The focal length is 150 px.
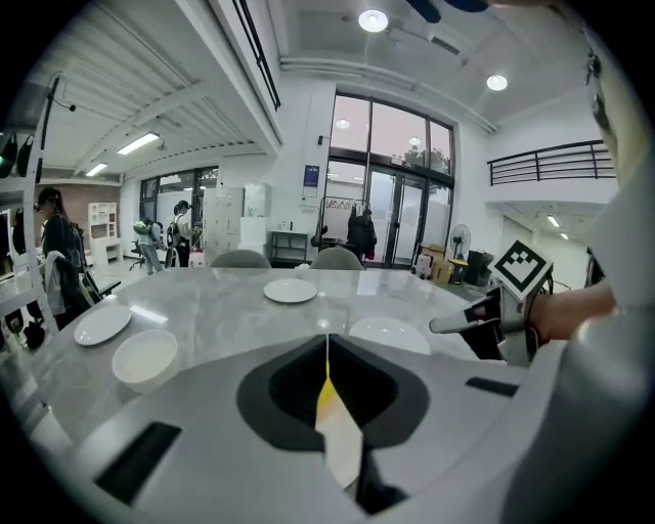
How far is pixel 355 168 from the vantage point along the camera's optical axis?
3261 millimetres

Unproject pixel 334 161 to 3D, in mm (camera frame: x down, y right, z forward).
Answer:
(-2284, 139, 3177)

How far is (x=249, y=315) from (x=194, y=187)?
15.022 ft

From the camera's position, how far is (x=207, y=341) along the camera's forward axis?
21.1cm

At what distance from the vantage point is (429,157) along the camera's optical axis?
320.0 centimetres

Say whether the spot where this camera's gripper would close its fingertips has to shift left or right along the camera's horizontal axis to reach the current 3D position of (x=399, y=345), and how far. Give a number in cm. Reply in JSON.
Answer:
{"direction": "right", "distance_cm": 12.3}

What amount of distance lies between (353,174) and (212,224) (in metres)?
3.23

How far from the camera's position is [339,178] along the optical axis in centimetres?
327.3

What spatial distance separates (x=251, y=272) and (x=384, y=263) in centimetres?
368.6

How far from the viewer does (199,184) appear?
2.98 meters

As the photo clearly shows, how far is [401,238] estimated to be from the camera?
3.69 meters

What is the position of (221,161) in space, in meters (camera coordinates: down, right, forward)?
(-2.241, -2.390, 2.704)

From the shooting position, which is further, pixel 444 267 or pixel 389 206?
pixel 389 206

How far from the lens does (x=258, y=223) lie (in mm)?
2627

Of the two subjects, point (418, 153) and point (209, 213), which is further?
point (418, 153)

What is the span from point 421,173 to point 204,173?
17.892 feet

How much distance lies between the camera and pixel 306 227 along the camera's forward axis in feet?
10.39

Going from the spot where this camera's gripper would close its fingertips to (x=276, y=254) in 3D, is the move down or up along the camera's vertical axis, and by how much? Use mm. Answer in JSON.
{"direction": "up", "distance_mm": 188}

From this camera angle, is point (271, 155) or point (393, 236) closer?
point (271, 155)

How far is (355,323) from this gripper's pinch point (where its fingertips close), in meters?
0.22

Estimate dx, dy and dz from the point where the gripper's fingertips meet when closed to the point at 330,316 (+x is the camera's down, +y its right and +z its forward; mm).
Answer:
(76, -3, 232)

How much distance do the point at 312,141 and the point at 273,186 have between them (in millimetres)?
1282

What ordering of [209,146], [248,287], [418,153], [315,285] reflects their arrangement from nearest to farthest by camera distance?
[248,287]
[315,285]
[209,146]
[418,153]

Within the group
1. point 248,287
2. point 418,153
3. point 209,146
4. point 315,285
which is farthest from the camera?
point 418,153

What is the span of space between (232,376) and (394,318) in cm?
34.5

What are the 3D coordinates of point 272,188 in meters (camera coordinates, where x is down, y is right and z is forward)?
(-1.505, -1.154, 2.953)

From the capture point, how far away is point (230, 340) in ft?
0.75
